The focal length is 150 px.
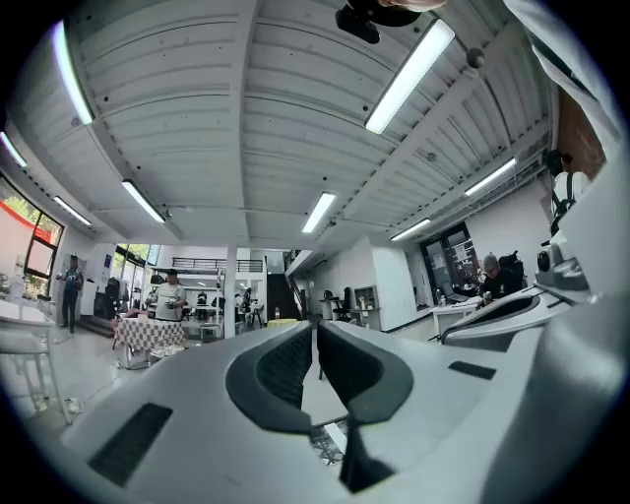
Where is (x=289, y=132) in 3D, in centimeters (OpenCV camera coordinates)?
(-27.6, -136.3, 144.2)

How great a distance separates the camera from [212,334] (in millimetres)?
2562

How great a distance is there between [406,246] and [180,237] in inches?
261.96

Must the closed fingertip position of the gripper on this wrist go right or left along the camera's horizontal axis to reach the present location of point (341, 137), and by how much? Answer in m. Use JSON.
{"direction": "right", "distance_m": 0.326}

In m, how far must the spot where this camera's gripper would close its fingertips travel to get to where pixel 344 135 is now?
2.045

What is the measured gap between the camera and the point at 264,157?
5.673 ft

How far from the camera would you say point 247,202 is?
255.9 centimetres

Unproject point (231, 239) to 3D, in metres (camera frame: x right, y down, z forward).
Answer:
(-2.176, -0.269, 3.644)

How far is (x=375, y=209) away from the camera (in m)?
3.139

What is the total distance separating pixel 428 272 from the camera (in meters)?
4.265

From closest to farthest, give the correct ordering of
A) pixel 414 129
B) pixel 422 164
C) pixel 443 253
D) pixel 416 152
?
pixel 414 129, pixel 416 152, pixel 422 164, pixel 443 253

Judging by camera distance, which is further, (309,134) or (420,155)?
(420,155)

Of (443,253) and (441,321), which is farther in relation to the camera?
(443,253)

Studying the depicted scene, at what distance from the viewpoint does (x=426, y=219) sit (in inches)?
110.04

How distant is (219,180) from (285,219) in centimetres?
159.6

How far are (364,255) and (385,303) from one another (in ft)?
4.762

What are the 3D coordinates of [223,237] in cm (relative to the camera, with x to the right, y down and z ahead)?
(-241.5, -32.5, 362.8)

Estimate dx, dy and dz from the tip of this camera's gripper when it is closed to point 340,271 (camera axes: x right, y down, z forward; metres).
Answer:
(0.925, 0.706, 5.045)

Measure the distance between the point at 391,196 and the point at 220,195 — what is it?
3233 mm

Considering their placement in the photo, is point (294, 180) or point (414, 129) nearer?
point (414, 129)

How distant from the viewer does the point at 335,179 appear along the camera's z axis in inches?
88.20

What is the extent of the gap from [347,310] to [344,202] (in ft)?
10.567

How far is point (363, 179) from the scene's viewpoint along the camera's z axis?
7.390 ft

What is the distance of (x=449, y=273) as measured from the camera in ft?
12.034

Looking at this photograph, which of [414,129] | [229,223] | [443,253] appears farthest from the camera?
[443,253]

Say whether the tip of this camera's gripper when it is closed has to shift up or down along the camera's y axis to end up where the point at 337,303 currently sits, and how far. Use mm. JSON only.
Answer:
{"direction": "down", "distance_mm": 1836}

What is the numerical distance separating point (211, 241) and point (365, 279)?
4413mm
